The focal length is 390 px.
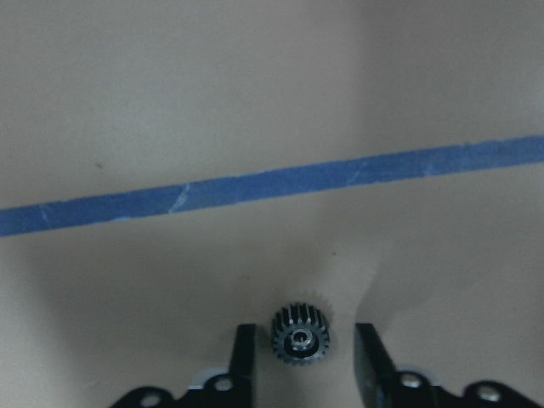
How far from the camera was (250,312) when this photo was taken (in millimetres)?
153

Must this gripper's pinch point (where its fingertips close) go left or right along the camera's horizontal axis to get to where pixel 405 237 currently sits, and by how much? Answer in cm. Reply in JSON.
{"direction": "right", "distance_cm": 3.6}

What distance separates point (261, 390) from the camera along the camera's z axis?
16.5cm

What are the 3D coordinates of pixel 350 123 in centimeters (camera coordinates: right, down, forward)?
(2.5, -2.7, 13.1)

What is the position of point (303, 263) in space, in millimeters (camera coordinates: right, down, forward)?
(11, 22, 147)

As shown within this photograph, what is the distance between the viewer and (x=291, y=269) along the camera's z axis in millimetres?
147

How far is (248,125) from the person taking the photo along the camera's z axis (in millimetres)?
130

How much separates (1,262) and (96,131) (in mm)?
62

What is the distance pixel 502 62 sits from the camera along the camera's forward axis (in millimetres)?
127

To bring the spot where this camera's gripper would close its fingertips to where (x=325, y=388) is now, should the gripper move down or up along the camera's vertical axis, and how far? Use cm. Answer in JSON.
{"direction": "down", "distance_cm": 1.9}

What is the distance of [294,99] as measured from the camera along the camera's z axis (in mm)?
128

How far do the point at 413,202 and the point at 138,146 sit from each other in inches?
3.83

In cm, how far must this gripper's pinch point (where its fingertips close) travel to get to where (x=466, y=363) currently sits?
6.8

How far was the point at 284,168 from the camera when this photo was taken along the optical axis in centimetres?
13.5

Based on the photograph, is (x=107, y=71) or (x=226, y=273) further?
(x=226, y=273)

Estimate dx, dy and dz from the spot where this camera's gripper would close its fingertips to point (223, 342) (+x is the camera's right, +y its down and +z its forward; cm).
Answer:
(-3.2, -0.3, -0.4)

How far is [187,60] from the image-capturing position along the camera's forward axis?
0.12 metres

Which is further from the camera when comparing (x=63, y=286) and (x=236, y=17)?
(x=63, y=286)

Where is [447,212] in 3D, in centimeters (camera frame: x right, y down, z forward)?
(6.2, 0.2, 14.2)

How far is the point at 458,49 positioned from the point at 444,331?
0.11 metres

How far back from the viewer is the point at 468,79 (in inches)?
5.04

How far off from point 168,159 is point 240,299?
59 millimetres

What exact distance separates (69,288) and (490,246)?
0.16 metres

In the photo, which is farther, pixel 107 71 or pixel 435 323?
pixel 435 323

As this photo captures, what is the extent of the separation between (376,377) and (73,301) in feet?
0.37
